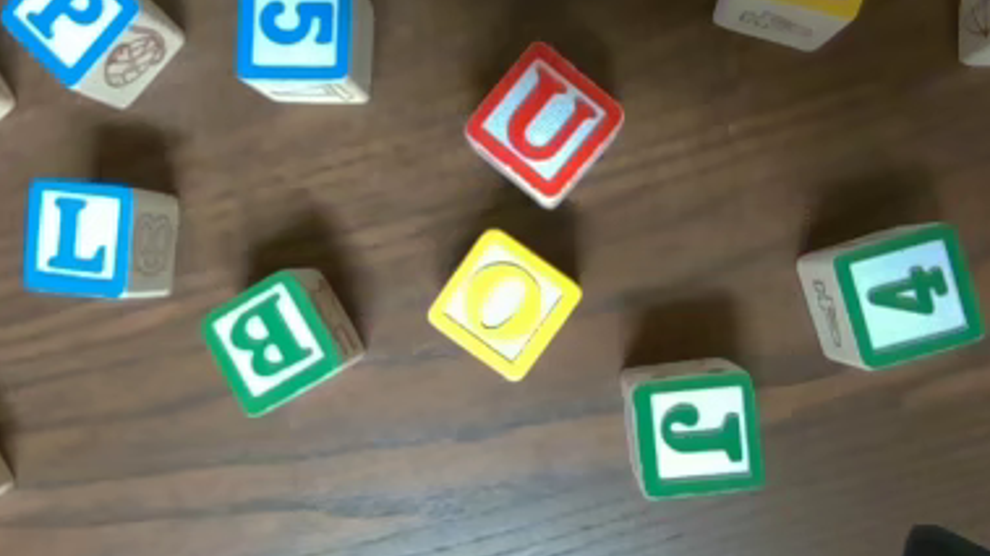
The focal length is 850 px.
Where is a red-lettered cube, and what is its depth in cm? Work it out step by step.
Location: (547, 123)
Edge pixels: (504, 175), (585, 76)
Span in pixels = sqrt((585 - 504)**2 + (175 - 76)**2) = 128 px
Physical span ~ 3.2 cm
Depth = focal length * physical span / span in pixels = 850 * 3.2 / 128 = 21.2 cm
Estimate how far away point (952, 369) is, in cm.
23.7
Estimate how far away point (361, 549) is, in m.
0.256
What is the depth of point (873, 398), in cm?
23.9
